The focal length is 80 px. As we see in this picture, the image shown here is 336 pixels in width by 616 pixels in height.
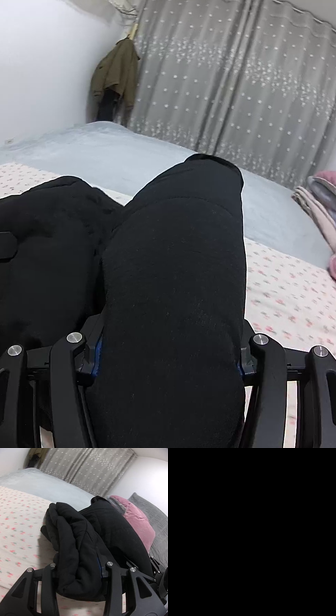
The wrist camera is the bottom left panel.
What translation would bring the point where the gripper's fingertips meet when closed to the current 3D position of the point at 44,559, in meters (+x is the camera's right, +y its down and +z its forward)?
(-0.096, 0.042, 0.051)

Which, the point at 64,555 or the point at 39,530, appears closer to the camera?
the point at 64,555

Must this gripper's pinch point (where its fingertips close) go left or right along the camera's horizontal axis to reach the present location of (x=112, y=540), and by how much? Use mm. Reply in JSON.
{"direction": "right", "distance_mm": 69}

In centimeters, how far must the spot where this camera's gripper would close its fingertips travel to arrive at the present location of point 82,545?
2.7

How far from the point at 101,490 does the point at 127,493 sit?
0.791 metres

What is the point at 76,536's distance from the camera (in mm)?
117

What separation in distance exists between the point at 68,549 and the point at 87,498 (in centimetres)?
90.9

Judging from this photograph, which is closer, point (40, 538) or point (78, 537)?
point (78, 537)

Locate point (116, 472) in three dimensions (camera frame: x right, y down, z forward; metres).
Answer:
(0.982, -1.762, 1.712)

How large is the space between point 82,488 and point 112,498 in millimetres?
1241

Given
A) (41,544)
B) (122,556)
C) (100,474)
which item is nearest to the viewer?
(122,556)

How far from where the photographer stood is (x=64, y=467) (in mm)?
1459

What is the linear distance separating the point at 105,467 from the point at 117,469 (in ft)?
1.354

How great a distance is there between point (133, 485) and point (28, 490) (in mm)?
2192

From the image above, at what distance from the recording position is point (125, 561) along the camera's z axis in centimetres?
14.4

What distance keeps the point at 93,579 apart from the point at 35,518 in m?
0.286

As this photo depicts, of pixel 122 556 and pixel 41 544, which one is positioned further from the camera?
pixel 41 544

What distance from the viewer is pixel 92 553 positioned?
0.328 ft

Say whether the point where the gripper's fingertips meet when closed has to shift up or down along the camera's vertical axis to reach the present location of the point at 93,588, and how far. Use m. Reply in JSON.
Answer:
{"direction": "down", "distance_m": 0.029}

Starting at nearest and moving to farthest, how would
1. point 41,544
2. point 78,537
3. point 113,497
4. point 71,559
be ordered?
point 71,559, point 78,537, point 41,544, point 113,497

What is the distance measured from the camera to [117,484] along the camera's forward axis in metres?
2.017

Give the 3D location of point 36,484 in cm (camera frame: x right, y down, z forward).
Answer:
(-37.9, -38.1, 47.3)

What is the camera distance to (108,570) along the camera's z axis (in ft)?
0.250

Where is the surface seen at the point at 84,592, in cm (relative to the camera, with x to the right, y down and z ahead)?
(0.1, 6.2, 6.4)

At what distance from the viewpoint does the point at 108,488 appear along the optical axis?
208.6 centimetres

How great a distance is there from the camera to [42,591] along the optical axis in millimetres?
42

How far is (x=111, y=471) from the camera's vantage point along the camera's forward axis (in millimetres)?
1704
